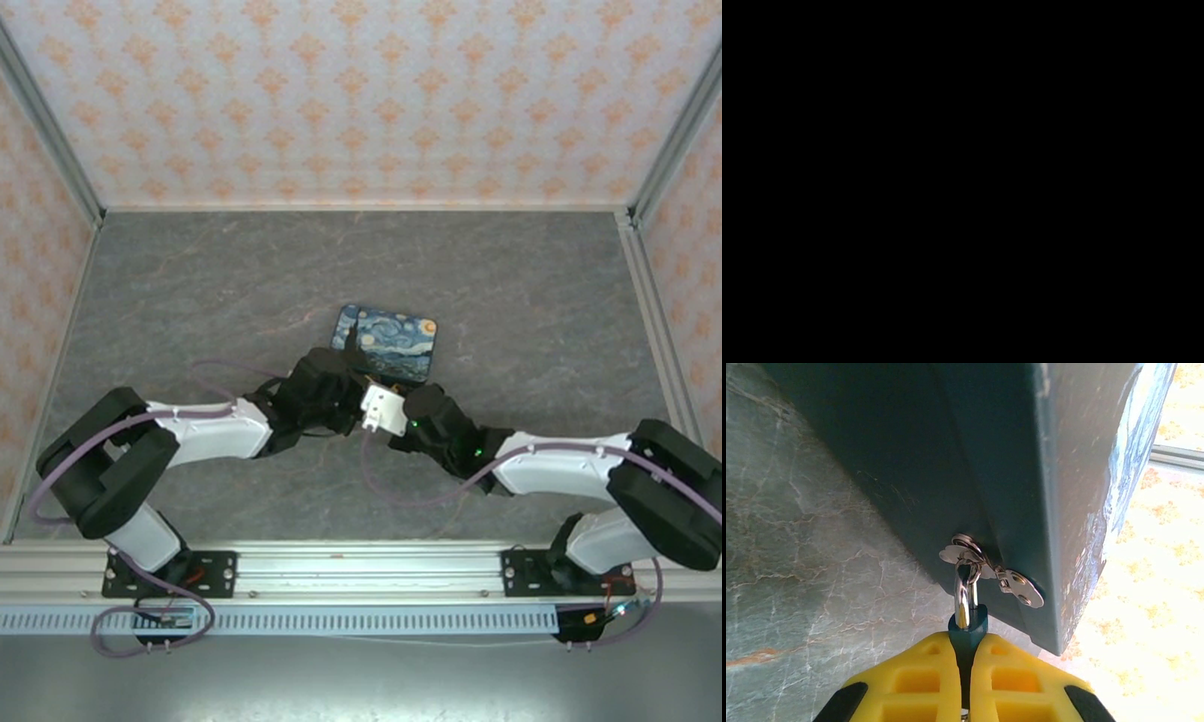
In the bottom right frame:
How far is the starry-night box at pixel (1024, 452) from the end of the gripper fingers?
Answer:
6.7cm
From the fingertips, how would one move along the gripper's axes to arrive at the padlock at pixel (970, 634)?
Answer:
0.2cm to the right, 1.3cm up and 0.6cm back
